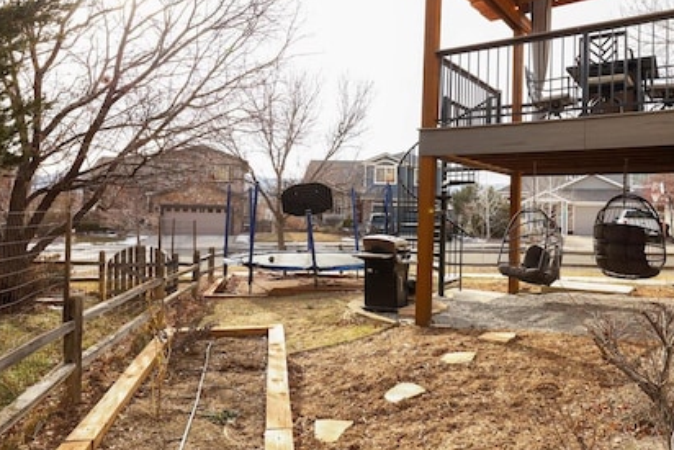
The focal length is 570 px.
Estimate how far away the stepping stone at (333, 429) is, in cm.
373.6
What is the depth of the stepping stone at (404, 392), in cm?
425.8
